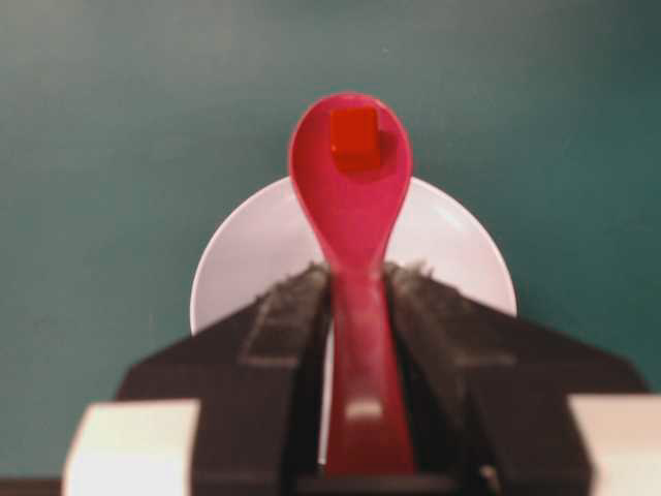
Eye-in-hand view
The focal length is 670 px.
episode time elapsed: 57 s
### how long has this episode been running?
It has been running for 57 seconds.

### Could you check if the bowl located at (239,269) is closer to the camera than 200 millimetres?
no

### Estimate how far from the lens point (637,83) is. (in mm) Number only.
472

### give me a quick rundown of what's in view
A gripper is holding a red spoon by its handle, with a small red block sitting in the scoop. Behind it is a round white dish on a dark green surface.

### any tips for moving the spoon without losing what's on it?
Keep it level and move slowly so the red block doesn't slide off.

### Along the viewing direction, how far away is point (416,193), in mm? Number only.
355

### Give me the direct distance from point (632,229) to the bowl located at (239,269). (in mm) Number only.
245

